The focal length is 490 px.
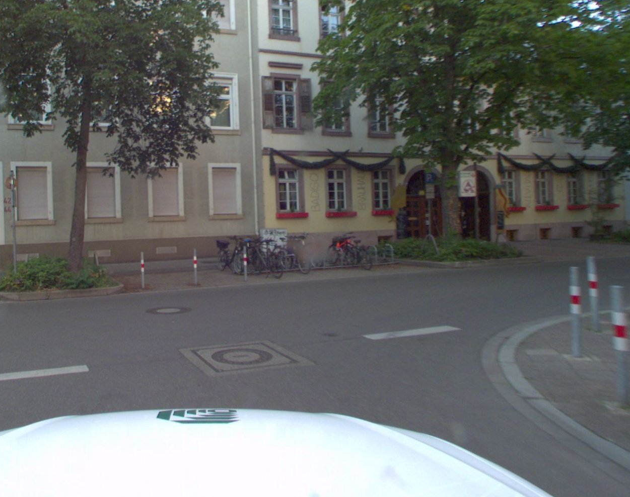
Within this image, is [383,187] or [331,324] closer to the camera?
[331,324]

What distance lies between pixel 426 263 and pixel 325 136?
7.79m

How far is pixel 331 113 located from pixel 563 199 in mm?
17253

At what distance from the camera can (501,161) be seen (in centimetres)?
2780

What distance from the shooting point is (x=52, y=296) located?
10.4 metres

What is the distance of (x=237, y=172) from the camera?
20.0m

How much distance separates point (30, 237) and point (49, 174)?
7.88ft

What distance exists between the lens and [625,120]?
26.3 meters

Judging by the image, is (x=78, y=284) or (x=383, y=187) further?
(x=383, y=187)

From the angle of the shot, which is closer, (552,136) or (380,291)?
(380,291)

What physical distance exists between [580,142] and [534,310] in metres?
25.1

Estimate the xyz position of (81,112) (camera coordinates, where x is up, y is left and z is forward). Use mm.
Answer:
(2976, 5123, 9806)

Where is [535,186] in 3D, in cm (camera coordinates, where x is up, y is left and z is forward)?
(326, -1094, 2914)

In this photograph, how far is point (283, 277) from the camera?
1406cm

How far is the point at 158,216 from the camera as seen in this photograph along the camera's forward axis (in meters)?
18.2

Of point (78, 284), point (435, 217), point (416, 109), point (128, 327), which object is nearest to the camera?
point (128, 327)

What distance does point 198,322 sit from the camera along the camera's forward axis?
749 cm

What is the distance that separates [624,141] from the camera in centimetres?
2791

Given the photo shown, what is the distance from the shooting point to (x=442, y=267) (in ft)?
54.9

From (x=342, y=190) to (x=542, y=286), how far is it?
41.2 feet

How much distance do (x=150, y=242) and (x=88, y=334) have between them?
12109mm

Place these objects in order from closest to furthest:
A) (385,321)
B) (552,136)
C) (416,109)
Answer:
(385,321) < (416,109) < (552,136)

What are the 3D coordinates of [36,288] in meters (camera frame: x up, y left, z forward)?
(-0.98, 6.53, 10.36)
